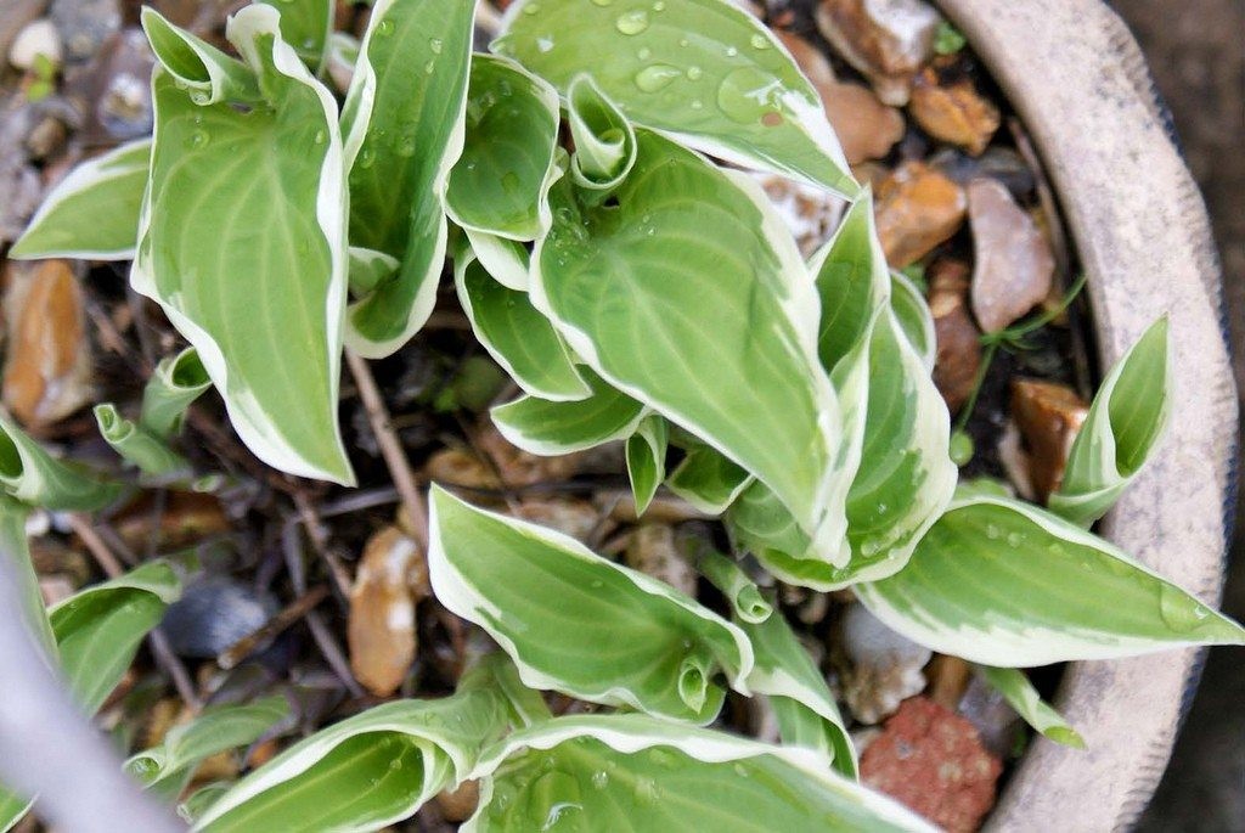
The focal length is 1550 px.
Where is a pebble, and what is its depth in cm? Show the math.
Position in the image: (1004, 257)
Edge pixels: (992, 179), (1014, 320)
Span in the image = sqrt((1014 - 992)**2 + (320 - 179)**2) = 143 px
True span ~ 2.8 cm
Depth = focal length * true span / span in the image = 1550 * 2.8 / 143 = 30.3 cm
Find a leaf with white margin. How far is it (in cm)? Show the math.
Position in the image: (668, 782)
Edge pixels: (477, 771), (929, 827)
Span in the image = sqrt((929 - 477)**2 + (827 - 771)**2) = 455 px
True span ~ 6.7 cm
Depth = focal length * true span / span in the image = 1550 * 6.7 / 455 = 22.8 cm
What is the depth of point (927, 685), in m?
0.302
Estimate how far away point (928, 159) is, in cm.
31.0
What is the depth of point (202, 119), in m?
0.242
